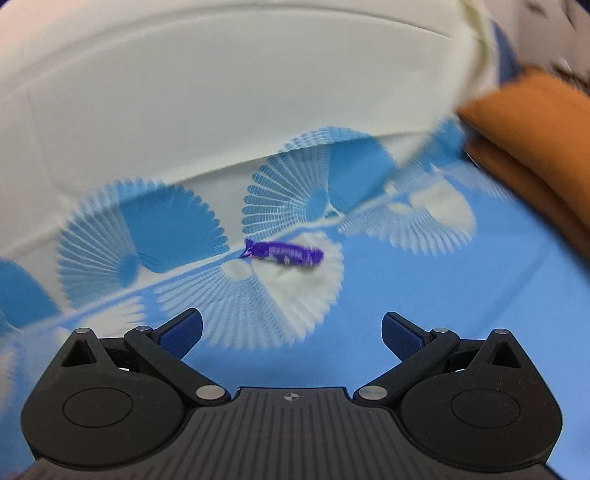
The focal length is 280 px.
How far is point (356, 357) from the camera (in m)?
0.24
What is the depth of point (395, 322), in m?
0.11
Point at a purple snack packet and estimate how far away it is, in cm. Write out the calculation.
Location: (285, 254)
Opposite edges: (245, 248), (322, 259)
Span in pixels = sqrt((322 - 245)^2 + (259 - 248)^2) = 78 px
Real span: about 9.7 cm
Distance from the camera = focal length * real span / span in pixels = 280 * 9.7 / 78 = 34.8 cm
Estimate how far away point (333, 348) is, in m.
0.25
